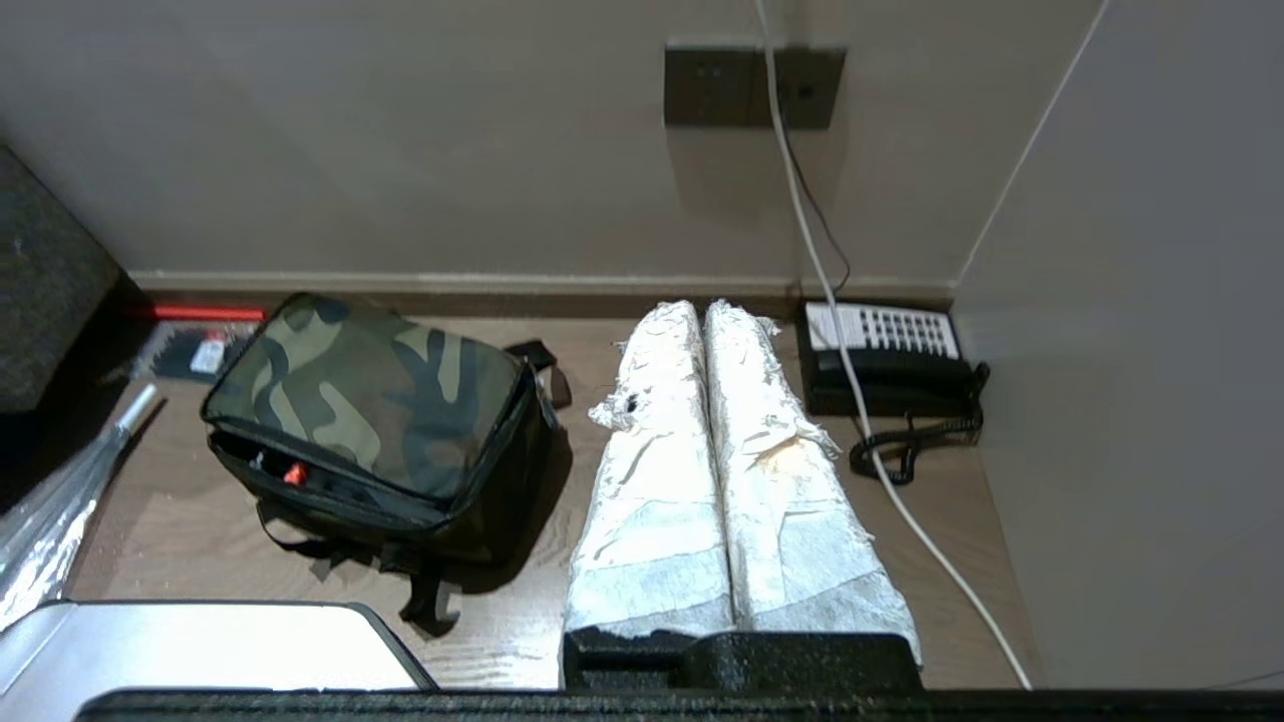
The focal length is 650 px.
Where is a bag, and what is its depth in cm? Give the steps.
Pixel: (381, 419)
Endpoints: (245, 346), (528, 514)
Apparent span = √((528 - 245)² + (514 - 346)²) = 329 px
Real span ≈ 36.3 cm
Distance from the camera = focal length × real span / apparent span = 650 × 36.3 / 329 = 71.7 cm
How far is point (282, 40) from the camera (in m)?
0.639
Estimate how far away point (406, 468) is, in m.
0.638
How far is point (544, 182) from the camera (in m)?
0.768
